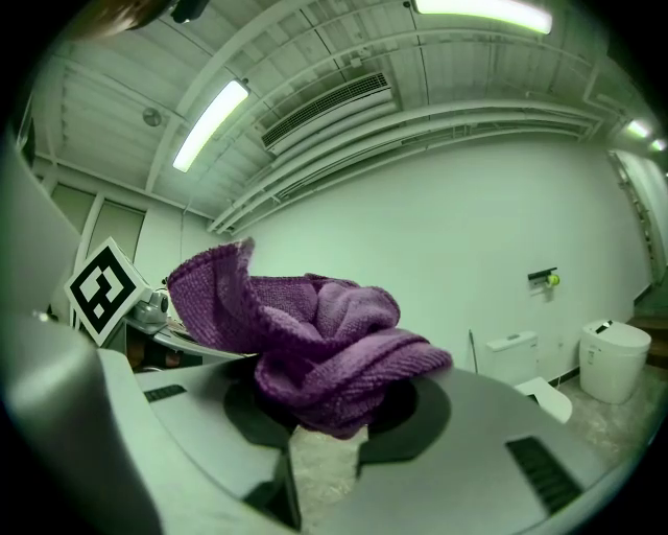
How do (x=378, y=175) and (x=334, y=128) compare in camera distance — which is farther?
(x=378, y=175)

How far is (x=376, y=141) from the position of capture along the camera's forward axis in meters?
1.330

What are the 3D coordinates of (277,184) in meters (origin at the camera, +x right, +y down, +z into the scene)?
(-0.780, -1.069, 1.830)

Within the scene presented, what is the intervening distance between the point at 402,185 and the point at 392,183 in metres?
0.110

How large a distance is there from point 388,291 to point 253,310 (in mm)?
1422

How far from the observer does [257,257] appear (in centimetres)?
232.7

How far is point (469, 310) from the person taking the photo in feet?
3.434

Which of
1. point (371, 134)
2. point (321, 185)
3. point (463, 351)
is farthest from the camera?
point (321, 185)

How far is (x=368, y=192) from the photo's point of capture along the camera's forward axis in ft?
5.430

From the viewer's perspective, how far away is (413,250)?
1.343 meters

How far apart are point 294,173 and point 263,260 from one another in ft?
4.267

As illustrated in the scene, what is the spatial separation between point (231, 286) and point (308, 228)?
1.974 metres

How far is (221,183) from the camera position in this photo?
1.877 meters

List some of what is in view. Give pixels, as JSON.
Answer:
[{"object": "cloth", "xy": [312, 334]}]

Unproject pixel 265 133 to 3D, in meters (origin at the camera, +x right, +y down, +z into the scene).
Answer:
(-0.792, -1.476, 1.339)

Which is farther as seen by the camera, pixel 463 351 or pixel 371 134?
pixel 371 134

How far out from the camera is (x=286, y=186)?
6.023 feet

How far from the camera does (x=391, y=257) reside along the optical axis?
142.5 centimetres
